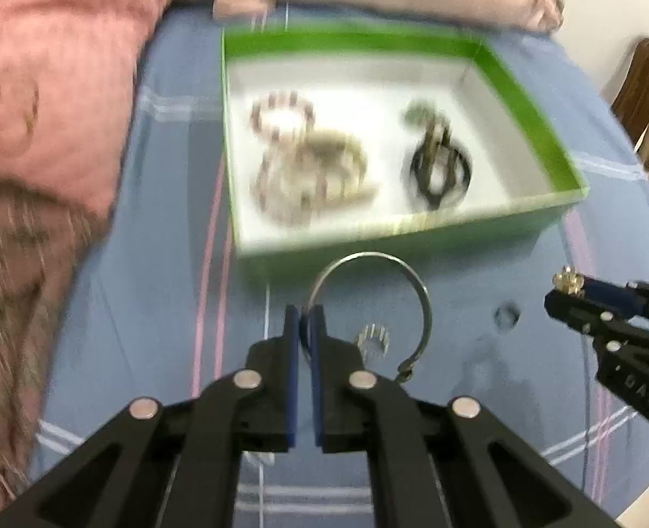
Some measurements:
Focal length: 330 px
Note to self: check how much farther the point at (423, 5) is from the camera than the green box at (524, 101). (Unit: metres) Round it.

0.11 m.

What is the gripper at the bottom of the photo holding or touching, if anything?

It appears to be holding a thin metal bangle between its fingertips.

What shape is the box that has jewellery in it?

It is rectangular.

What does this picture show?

A black gripper is at a thin metal bangle on a blue striped cloth, near a green and white box of jewellery, with a second gripper at the right edge.

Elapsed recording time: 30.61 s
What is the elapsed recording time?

30.61 s

